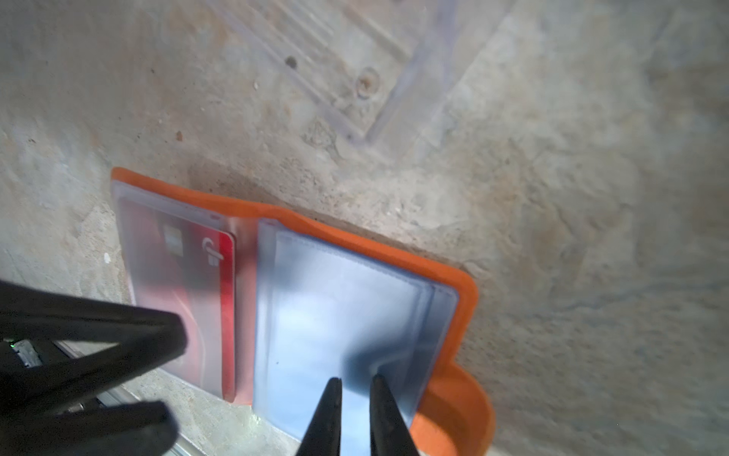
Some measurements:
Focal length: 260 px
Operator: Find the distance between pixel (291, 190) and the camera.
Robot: Depth: 9.4 centimeters.
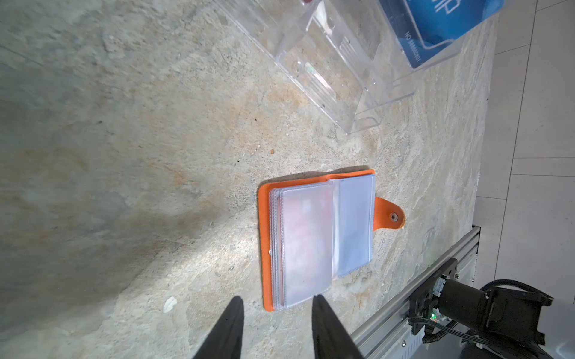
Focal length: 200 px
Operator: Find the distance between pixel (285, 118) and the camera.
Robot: Depth: 15.7 centimeters.
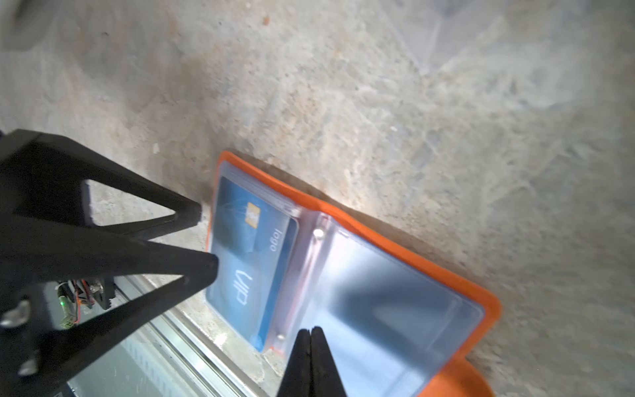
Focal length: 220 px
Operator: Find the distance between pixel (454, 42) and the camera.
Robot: Depth: 7.3 centimeters.
